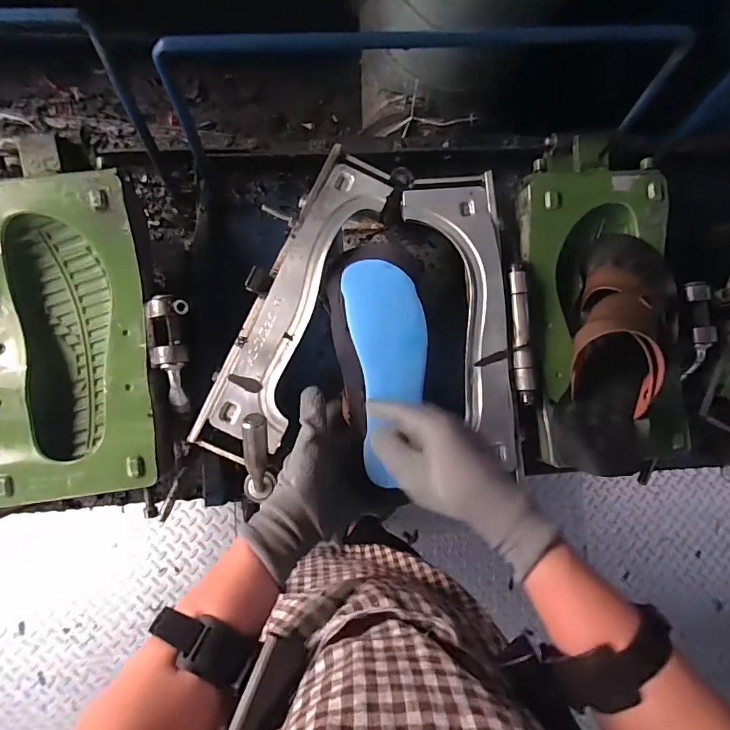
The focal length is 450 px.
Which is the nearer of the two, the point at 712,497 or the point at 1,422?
the point at 1,422

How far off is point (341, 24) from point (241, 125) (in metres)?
0.428

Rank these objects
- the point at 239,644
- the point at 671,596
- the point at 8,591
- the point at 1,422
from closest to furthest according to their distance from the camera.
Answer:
the point at 239,644 → the point at 1,422 → the point at 8,591 → the point at 671,596

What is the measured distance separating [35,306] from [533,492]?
1.354 metres

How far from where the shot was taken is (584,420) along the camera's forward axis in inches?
19.30

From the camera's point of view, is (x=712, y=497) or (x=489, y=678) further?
(x=712, y=497)

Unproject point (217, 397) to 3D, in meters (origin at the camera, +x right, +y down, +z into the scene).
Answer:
(-0.163, 0.036, 0.494)

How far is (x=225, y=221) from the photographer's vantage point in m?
0.645

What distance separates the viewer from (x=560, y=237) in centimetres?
52.7

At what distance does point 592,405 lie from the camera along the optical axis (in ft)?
1.624

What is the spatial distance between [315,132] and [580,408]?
3.917 ft

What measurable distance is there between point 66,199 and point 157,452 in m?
0.285

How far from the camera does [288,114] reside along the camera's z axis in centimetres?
135.3

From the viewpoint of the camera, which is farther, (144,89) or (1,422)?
(144,89)

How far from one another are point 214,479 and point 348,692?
1.293 feet

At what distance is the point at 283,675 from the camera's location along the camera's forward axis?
341 millimetres

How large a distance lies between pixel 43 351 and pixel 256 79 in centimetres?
119.6

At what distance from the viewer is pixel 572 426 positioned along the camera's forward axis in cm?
48.9

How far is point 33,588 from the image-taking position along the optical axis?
48.62 inches

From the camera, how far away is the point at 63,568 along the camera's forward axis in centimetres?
125.0

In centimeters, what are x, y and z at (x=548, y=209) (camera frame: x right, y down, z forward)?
(21.2, -17.9, 51.6)

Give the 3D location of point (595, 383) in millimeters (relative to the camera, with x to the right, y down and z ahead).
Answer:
(258, 21, 502)

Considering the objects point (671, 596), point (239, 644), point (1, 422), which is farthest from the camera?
point (671, 596)
